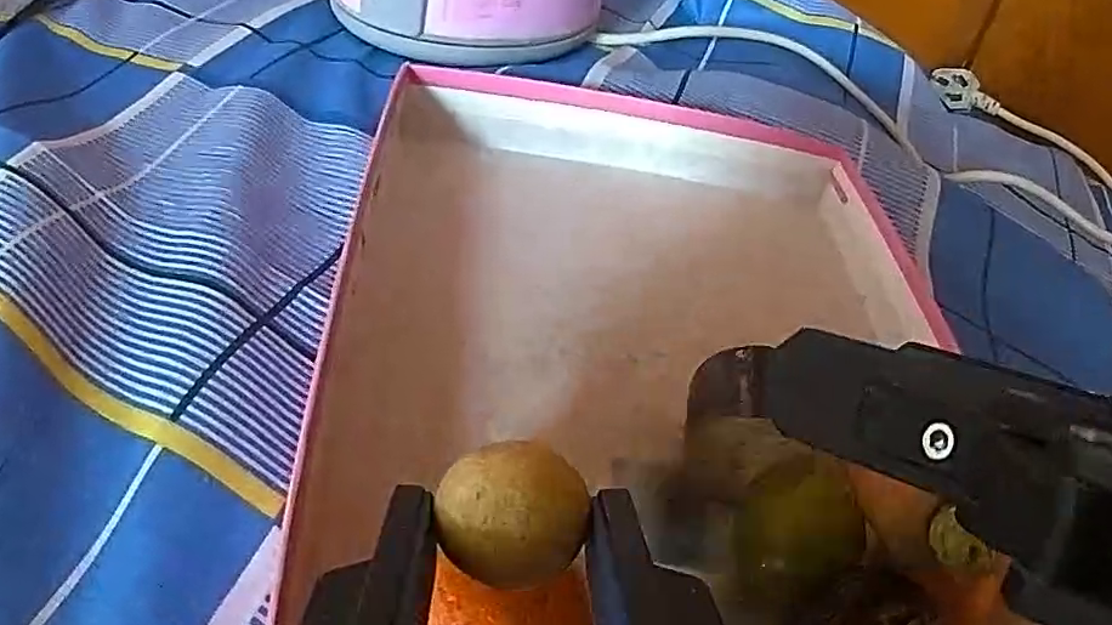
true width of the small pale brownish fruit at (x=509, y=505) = 0.023 meters.
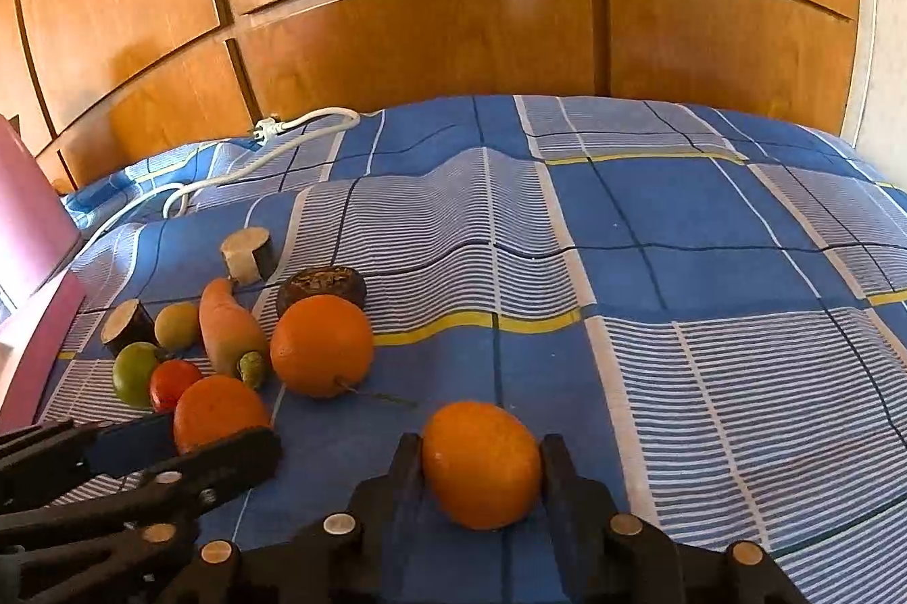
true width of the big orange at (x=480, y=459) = 0.032 meters.
